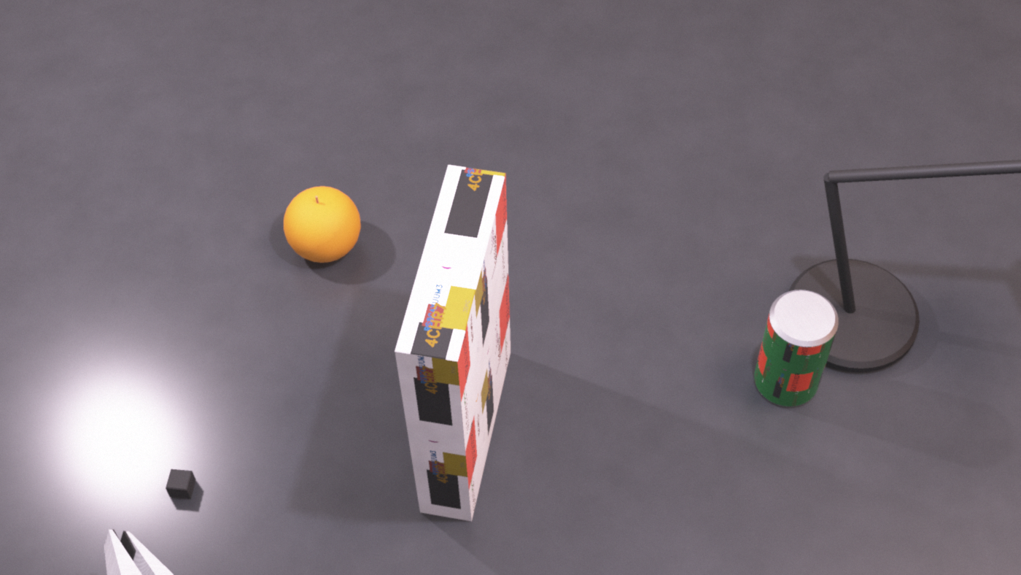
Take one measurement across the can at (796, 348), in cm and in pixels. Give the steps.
Real span ≈ 6.3 cm
Edge pixels: (763, 340), (827, 356)
Apparent span = √((827 − 763)² + (356 − 340)²) = 66 px
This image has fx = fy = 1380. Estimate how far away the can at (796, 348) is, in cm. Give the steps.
Distance from the camera = focal length × real span / apparent span = 1380 × 6.3 / 66 = 131.7 cm
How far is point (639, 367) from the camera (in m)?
1.441
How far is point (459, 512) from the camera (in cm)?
133.2
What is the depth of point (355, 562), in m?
1.321
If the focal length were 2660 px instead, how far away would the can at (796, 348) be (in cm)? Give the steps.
Distance from the camera = focal length × real span / apparent span = 2660 × 6.3 / 66 = 253.9 cm
